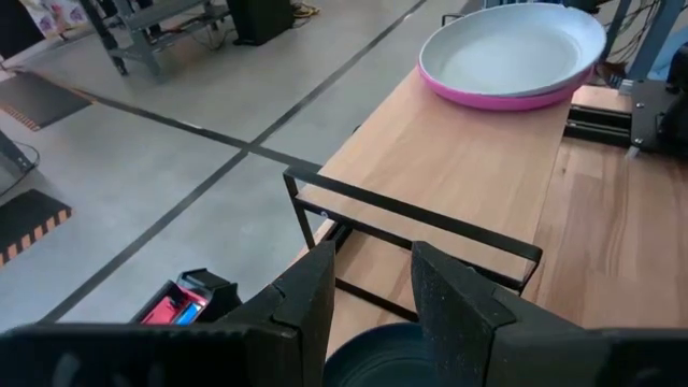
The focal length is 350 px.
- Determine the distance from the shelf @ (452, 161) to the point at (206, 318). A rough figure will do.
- 3 feet
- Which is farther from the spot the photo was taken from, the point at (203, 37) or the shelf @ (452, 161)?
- the point at (203, 37)
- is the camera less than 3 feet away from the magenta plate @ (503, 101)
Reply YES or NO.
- YES
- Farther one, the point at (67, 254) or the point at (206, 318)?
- the point at (67, 254)
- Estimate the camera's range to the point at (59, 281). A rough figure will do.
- 5 feet
